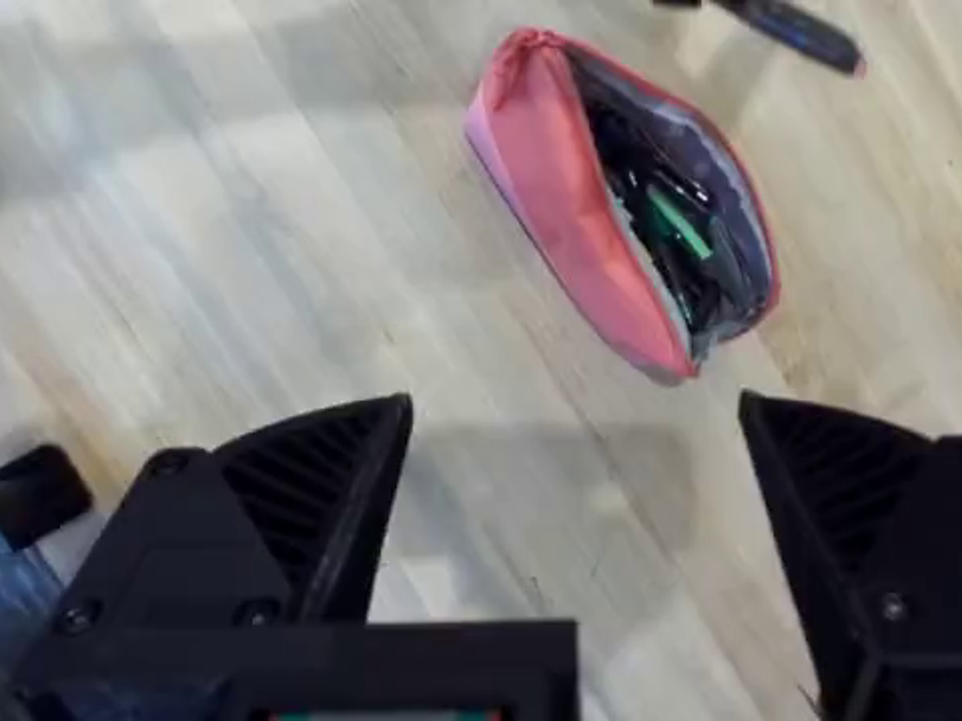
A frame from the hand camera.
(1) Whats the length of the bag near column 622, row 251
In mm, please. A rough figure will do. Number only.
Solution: 222
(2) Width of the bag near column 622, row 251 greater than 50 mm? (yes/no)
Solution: yes
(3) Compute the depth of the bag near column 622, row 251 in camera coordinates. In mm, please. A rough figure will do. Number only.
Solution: 411
